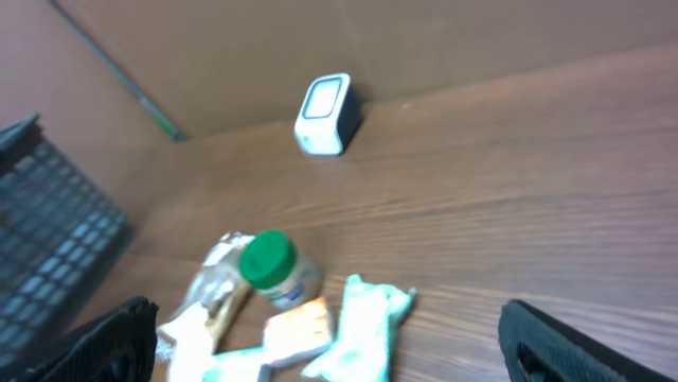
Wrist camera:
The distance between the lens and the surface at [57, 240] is 599 millimetres.
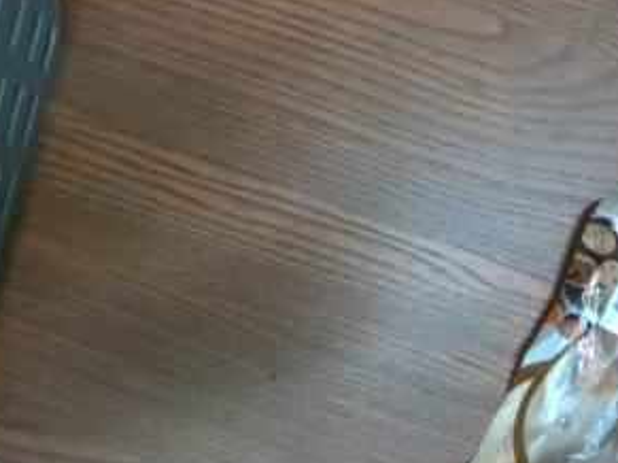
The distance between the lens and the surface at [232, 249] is 369 millimetres.
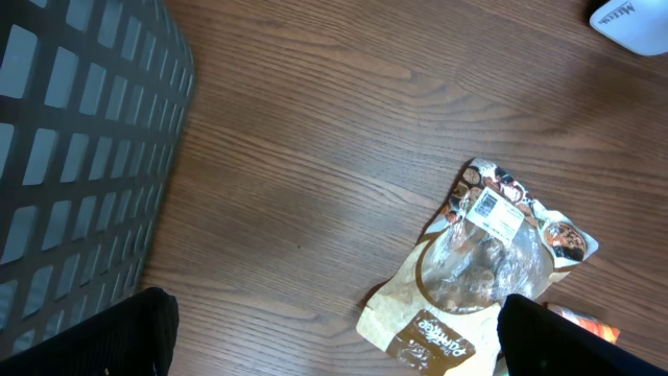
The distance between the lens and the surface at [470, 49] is 367 millimetres.
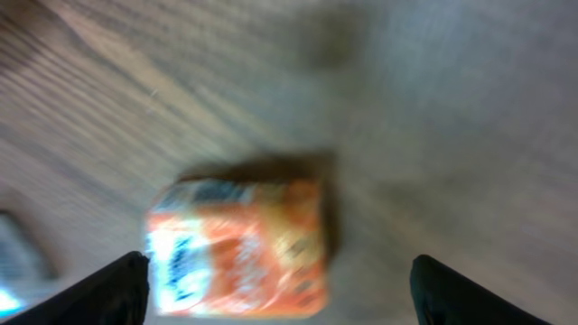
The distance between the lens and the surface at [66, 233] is 165 millimetres.
